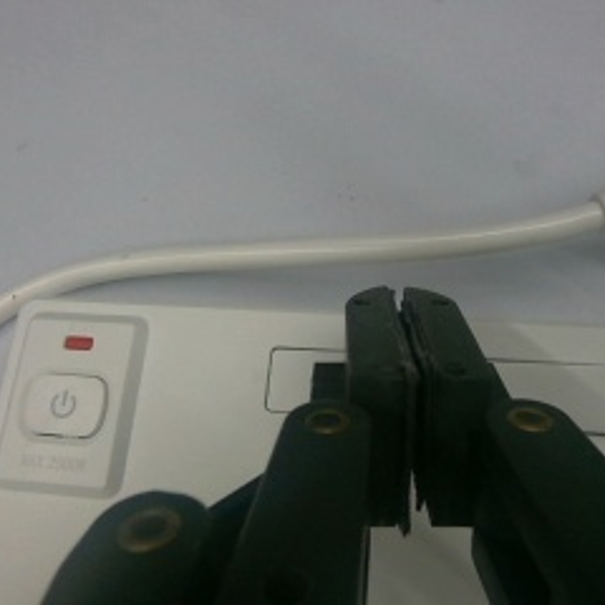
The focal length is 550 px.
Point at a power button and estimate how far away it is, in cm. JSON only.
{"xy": [66, 397], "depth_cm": 11.9}
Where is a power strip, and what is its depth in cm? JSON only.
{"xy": [149, 397], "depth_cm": 11.9}
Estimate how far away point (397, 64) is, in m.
0.17
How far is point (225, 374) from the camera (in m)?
0.12
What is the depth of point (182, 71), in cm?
17.6
